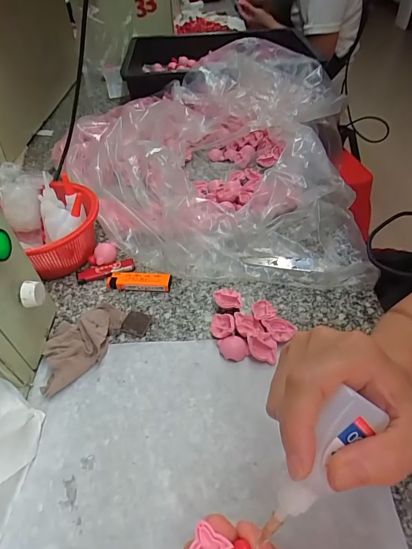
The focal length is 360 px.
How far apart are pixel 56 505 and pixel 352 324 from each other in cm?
33.6

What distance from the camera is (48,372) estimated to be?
37.0 centimetres

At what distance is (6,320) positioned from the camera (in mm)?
330

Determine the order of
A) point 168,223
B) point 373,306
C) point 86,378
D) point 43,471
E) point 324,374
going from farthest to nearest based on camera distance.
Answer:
point 168,223 > point 373,306 > point 86,378 > point 43,471 > point 324,374

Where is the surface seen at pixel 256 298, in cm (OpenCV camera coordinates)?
(6.2, 3.0, 44.2)

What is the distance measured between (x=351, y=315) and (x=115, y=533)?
1.028ft

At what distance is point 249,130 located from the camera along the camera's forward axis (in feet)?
2.033

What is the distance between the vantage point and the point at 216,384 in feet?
1.184

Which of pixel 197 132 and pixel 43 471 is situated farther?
pixel 197 132

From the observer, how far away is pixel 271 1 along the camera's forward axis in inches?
54.26

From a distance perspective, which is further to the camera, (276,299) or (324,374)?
(276,299)

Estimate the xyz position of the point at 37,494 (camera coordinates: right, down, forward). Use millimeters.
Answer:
(-141, 184, 300)

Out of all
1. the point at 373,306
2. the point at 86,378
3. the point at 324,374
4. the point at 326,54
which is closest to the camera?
the point at 324,374

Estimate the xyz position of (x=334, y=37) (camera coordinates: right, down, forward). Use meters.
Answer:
(0.401, -0.739, 1.119)

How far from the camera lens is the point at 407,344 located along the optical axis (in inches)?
10.82

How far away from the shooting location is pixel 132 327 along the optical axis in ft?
1.341

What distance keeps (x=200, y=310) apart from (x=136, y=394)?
0.122 m

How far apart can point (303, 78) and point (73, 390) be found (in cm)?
73.8

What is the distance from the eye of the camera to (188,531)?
278mm

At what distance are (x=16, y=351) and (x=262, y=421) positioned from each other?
24.1 centimetres

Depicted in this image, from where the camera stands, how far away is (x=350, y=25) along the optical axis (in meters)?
1.125

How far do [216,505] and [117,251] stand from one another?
328 millimetres

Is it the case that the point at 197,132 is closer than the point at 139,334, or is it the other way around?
the point at 139,334
